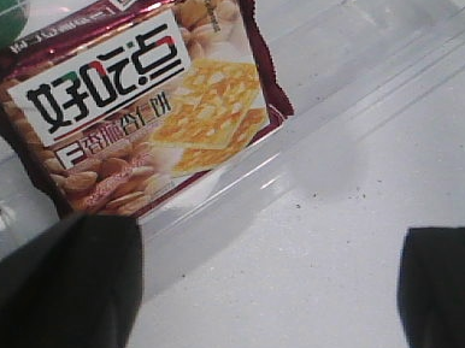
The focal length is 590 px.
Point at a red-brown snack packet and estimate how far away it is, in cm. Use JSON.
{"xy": [139, 92], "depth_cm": 28.6}
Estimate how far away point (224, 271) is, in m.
0.336
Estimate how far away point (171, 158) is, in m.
0.321
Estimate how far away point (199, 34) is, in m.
0.292
